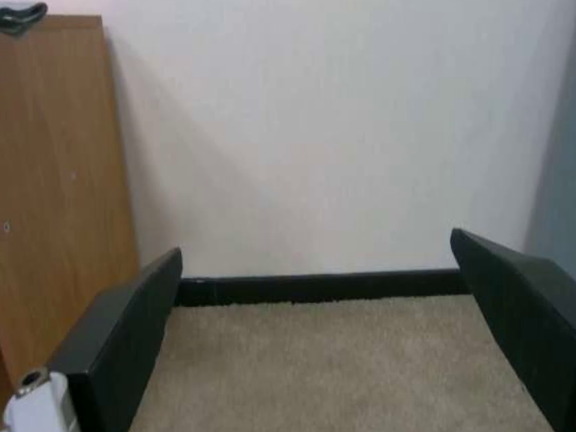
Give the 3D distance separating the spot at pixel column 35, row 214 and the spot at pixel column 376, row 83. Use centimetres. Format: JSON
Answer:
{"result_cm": 55.5}
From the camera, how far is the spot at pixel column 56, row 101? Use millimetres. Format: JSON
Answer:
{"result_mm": 431}
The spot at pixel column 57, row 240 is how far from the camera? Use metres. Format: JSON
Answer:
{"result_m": 0.434}
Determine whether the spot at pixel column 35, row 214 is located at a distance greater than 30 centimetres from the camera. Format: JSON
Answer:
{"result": true}
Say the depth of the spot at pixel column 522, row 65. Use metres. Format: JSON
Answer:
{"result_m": 0.627}
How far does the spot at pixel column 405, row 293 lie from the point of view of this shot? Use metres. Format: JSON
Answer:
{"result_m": 0.788}
